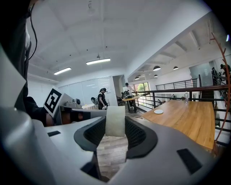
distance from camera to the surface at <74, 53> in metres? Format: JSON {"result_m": 2.27}
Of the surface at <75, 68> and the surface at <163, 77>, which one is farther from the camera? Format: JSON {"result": "surface at <163, 77>"}
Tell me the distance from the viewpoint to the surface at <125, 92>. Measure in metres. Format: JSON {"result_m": 3.06}
